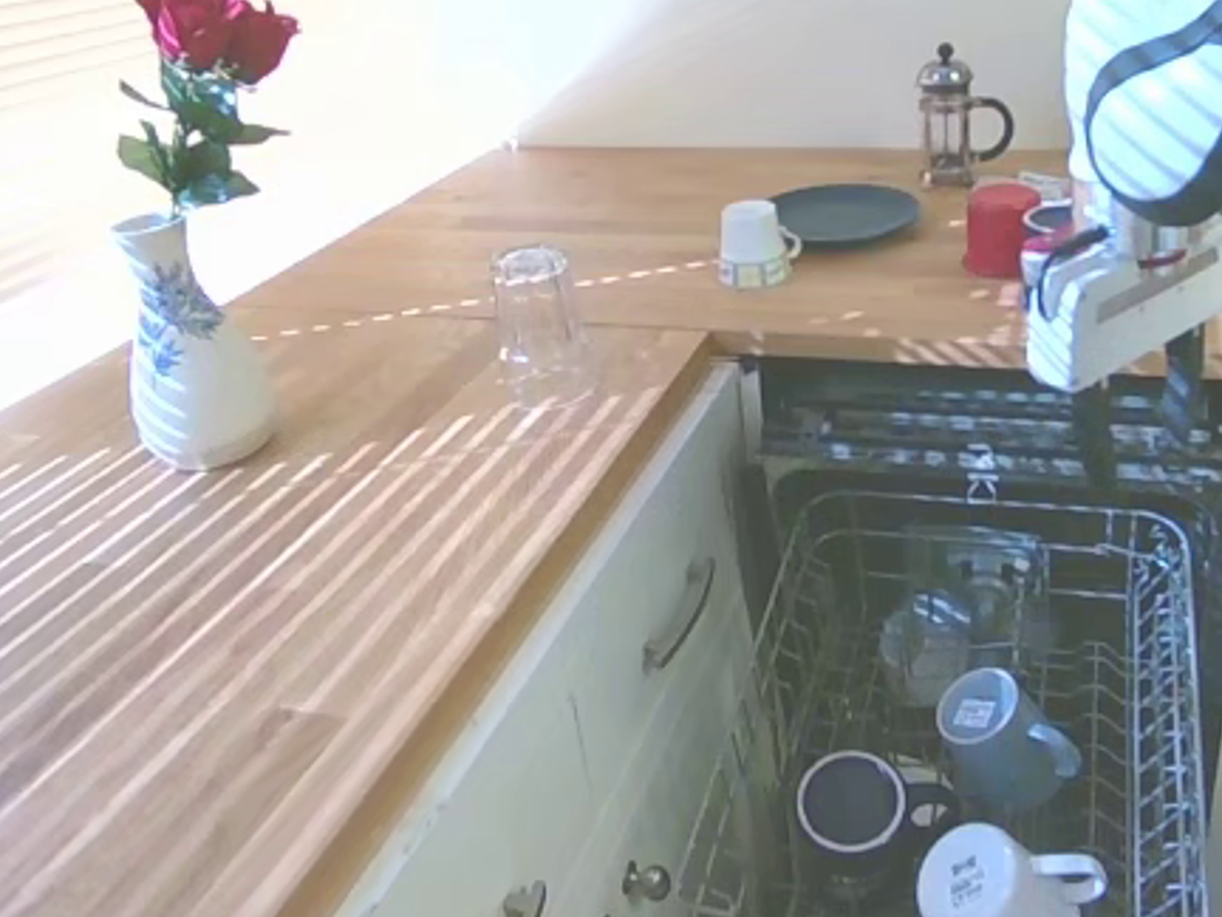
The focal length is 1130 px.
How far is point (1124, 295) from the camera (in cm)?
73.8
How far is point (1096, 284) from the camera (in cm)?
71.3
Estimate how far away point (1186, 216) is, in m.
0.593
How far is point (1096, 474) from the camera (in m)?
0.789
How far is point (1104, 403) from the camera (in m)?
0.756
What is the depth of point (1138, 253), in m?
0.719
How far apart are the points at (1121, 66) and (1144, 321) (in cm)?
22.2
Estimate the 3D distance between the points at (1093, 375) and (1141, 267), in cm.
7.7
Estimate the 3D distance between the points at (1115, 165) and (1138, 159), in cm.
1.4
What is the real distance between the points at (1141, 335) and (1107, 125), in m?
0.210
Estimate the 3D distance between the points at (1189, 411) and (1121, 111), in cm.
32.1
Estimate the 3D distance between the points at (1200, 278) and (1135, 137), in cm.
24.1
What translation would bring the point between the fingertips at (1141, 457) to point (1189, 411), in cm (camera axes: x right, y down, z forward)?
3.7, -3.2, 0.6
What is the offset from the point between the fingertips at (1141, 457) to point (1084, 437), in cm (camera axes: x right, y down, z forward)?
-5.1, -1.9, -3.6
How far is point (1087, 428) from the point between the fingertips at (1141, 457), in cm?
7.1
